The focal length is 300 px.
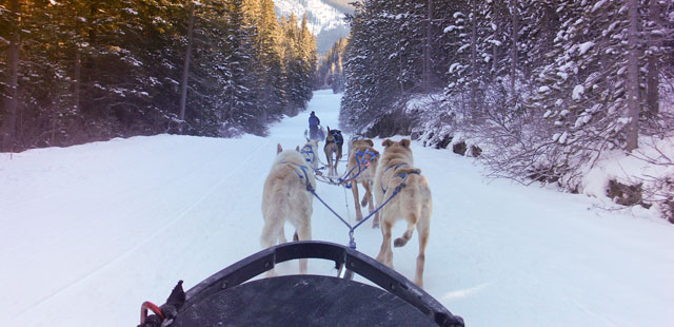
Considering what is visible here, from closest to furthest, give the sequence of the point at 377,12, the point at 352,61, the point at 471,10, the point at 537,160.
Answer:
the point at 537,160 → the point at 471,10 → the point at 377,12 → the point at 352,61

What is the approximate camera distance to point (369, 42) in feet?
95.7

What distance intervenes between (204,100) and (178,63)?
3.27 metres

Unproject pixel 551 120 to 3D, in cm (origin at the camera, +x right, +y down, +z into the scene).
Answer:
(529, -105, 750)

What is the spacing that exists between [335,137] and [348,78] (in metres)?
31.4

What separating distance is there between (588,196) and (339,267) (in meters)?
6.33

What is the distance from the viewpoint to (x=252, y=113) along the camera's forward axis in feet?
110

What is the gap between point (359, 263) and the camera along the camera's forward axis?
1731mm

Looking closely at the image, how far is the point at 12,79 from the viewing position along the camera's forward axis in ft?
34.9

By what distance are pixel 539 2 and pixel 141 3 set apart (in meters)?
19.0

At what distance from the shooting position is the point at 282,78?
1821 inches

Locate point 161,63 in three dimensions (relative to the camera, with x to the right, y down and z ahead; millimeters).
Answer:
(-11039, -6265, 19125)

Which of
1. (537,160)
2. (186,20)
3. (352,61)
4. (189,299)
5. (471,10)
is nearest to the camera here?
(189,299)

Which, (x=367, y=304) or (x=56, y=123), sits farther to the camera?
(x=56, y=123)

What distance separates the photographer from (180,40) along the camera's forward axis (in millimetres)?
19703

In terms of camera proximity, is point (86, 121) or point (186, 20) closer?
point (86, 121)

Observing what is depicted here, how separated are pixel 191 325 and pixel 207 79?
78.8 feet

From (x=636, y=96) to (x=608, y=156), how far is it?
1.23m

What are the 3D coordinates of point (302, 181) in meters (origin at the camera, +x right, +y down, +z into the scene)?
(-0.37, 0.20, 3.27)

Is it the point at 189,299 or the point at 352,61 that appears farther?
the point at 352,61

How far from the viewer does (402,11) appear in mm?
21828

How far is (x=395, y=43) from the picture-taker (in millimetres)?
23297

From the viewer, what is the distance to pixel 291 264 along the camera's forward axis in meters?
3.68
